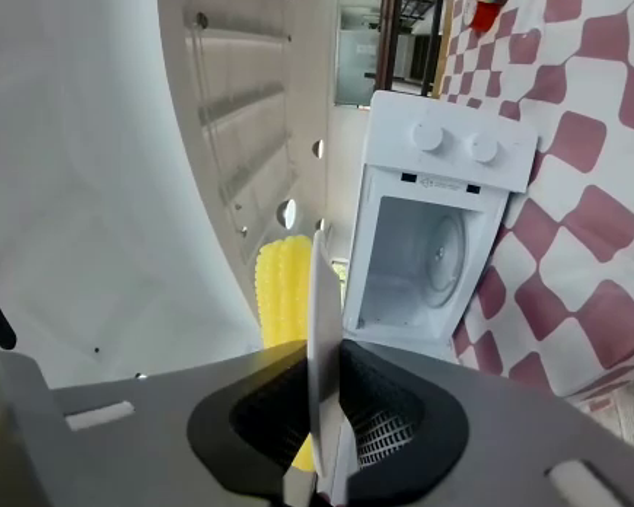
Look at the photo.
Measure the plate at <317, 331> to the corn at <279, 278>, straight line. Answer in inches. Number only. 1.9
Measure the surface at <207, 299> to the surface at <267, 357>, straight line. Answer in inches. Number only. 116.6
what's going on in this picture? a gripper is holding a thin white piece next to a yellow corn cob, with a small white toy-like appliance and a red and white checkered cloth nearby.
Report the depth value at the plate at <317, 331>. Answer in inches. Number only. 3.9
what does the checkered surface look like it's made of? it looks like fabric.
